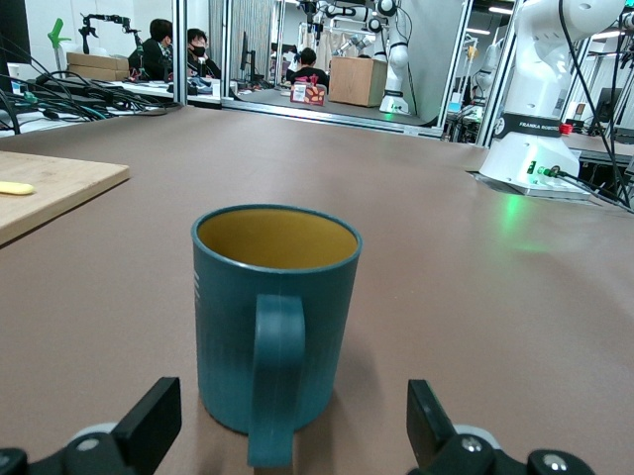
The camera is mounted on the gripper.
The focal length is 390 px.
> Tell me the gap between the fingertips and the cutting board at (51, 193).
Around 388 millimetres
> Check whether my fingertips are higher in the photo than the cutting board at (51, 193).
No
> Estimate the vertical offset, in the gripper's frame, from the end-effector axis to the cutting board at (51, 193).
Up 92 millimetres
